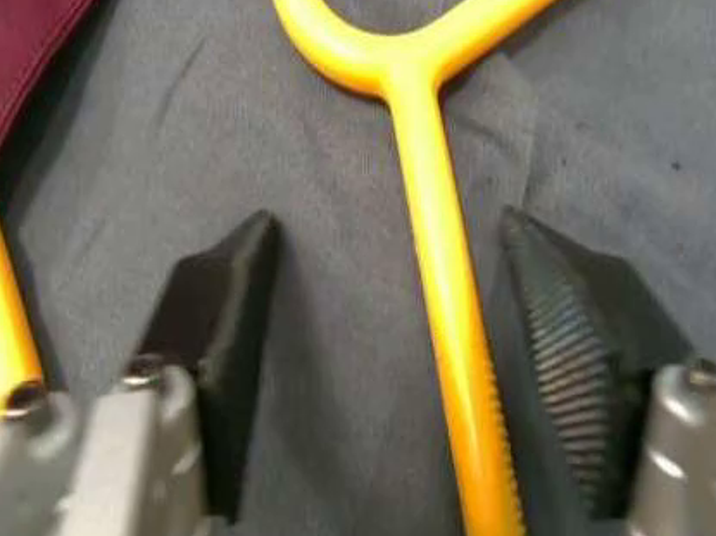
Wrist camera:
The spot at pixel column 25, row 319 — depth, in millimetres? 136 mm
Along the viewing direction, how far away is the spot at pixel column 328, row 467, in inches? 5.3 in
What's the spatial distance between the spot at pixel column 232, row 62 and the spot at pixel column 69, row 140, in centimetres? 4.7 cm
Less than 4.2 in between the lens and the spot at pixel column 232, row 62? no
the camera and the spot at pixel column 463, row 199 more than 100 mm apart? yes
